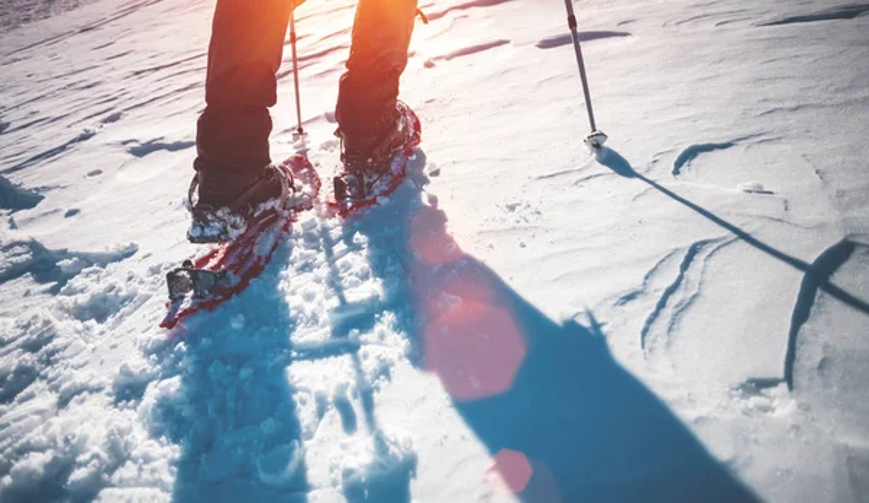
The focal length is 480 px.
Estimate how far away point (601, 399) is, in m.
0.79
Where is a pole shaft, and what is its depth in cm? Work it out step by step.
Position in the image: (296, 71)
Opposite edges: (293, 9), (300, 134)
Size in the image = sqrt((300 - 293)^2 + (134 - 9)^2) = 125 px
Physical size ≈ 46.1 cm
Distance = focal length * physical size / size in the image = 480 * 46.1 / 125 = 177.0 cm
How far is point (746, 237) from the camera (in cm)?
96.7
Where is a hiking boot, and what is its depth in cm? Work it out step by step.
Position in the image: (233, 202)
Opposite edges: (190, 222), (291, 176)
Size in the image = sqrt((291 - 190)^2 + (222 - 176)^2) = 111 px
Physical size ≈ 27.0 cm
Distance = focal length * physical size / size in the image = 480 * 27.0 / 111 = 116.8 cm
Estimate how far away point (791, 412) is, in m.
0.72
